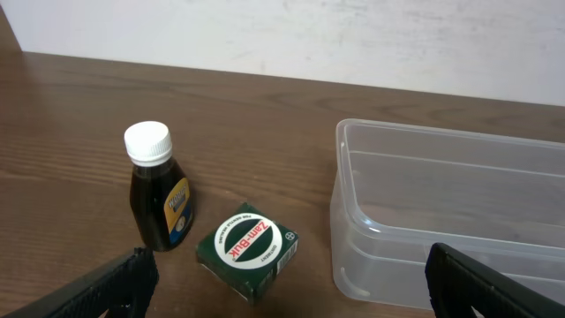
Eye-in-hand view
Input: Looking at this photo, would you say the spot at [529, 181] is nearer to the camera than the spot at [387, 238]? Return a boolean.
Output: False
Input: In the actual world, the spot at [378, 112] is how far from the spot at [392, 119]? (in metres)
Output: 0.029 m
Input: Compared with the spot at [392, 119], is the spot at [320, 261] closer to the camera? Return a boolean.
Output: True
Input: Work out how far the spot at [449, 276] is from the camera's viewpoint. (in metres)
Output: 0.082 m
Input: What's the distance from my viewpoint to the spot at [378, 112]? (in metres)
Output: 0.503 m
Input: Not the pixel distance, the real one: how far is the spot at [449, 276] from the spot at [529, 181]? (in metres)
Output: 0.307 m
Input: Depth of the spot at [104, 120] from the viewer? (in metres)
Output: 0.408 m
